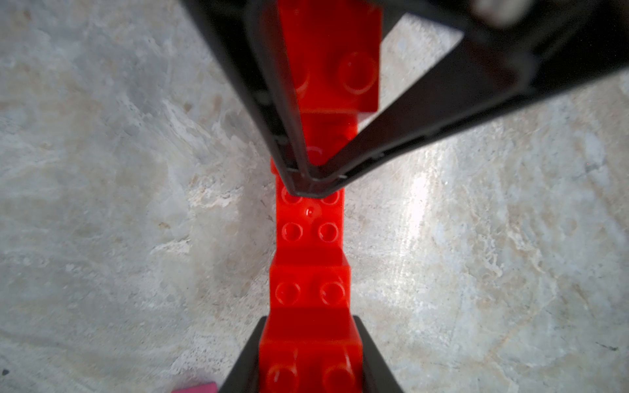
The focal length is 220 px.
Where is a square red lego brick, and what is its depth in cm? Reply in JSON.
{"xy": [311, 344], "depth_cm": 6.7}
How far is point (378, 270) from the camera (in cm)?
14.6
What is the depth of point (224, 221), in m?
0.138
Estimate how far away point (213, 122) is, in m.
0.130
